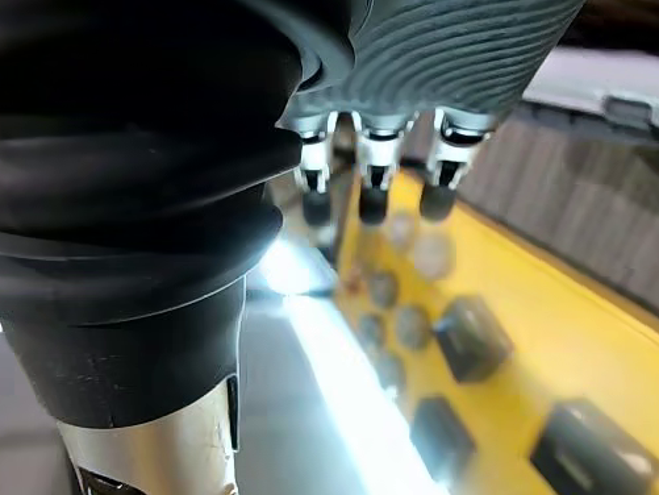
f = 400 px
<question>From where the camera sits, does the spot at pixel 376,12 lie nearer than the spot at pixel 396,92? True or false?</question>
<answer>true</answer>
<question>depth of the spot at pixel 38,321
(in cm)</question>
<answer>~5.9 cm</answer>
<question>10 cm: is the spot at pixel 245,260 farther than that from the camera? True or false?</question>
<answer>false</answer>
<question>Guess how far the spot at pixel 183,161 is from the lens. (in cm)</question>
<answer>~5.2 cm</answer>
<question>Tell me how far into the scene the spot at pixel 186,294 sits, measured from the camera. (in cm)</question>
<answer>~6.5 cm</answer>
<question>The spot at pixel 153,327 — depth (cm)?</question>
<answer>~6.8 cm</answer>
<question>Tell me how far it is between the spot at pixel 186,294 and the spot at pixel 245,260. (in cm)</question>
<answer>~1.2 cm</answer>
